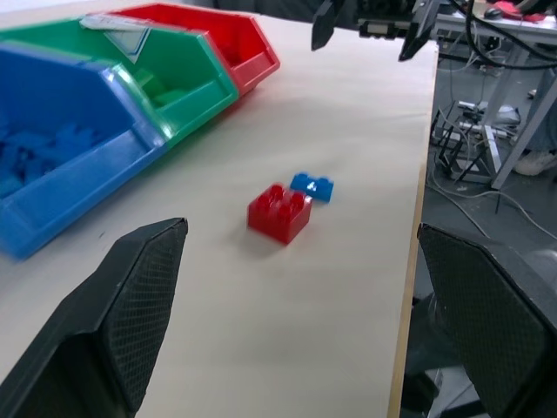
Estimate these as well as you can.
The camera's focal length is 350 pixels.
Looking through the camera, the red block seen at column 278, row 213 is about 21.4 cm away.
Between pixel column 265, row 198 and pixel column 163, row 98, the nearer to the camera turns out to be pixel column 265, row 198.
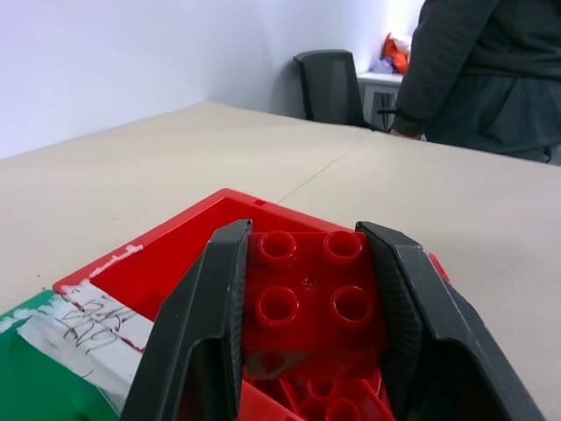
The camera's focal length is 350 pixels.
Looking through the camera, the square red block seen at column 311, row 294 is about 7.9 cm away.
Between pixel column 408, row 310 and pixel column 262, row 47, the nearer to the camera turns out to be pixel column 408, row 310.
